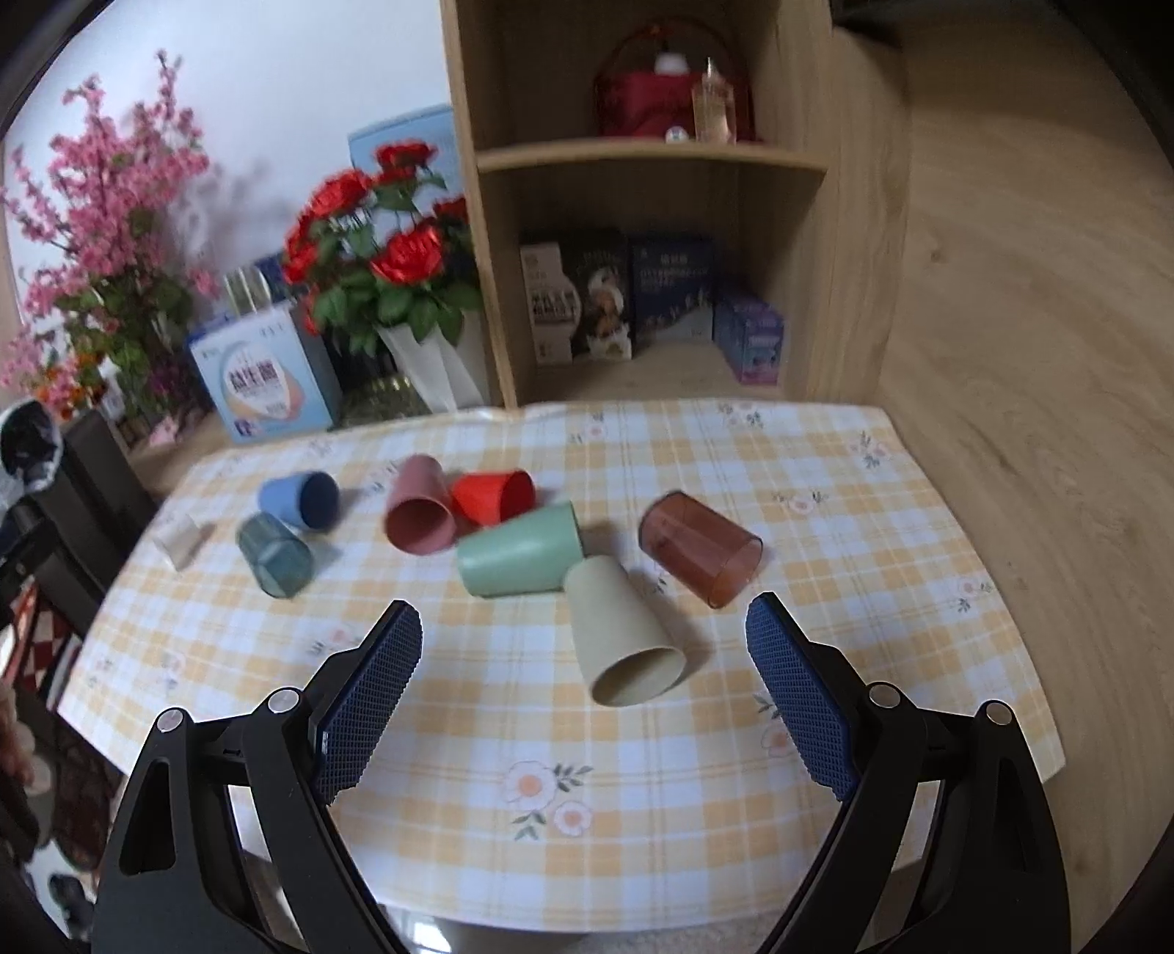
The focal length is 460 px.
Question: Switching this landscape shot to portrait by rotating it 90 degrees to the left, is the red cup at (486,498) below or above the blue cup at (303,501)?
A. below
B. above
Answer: B

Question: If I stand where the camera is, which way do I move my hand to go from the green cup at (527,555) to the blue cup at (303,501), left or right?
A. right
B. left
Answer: B

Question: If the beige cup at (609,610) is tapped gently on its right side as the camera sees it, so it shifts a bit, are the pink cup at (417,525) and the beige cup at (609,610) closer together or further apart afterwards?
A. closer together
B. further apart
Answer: A

